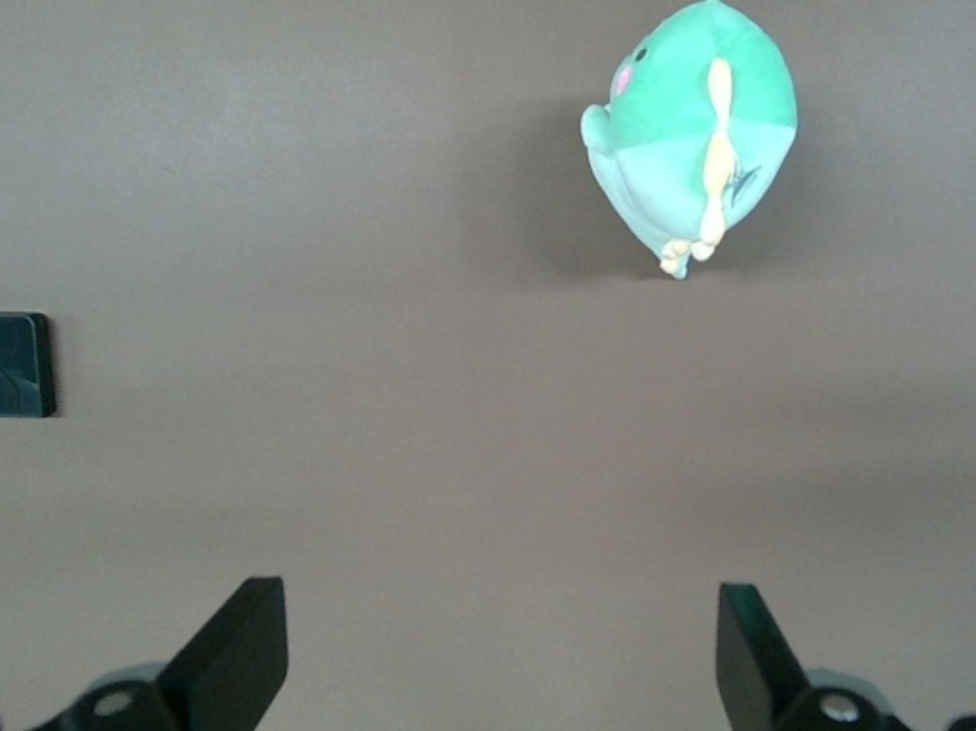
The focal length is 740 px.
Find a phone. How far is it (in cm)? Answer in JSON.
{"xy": [0, 365], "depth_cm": 58.0}
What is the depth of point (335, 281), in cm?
57.8
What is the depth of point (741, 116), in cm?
37.7
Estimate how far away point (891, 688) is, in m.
0.62
